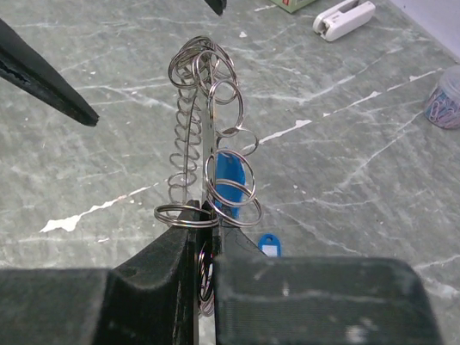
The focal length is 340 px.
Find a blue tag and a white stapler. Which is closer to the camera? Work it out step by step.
Blue tag: pixel (268, 243), depth ≈ 33.6 cm
White stapler: pixel (351, 14), depth ≈ 50.0 cm
Compare the depths: 33.6 < 50.0
Closer to the camera: blue tag
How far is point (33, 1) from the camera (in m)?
0.519
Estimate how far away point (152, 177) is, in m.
0.370
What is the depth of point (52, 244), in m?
0.325
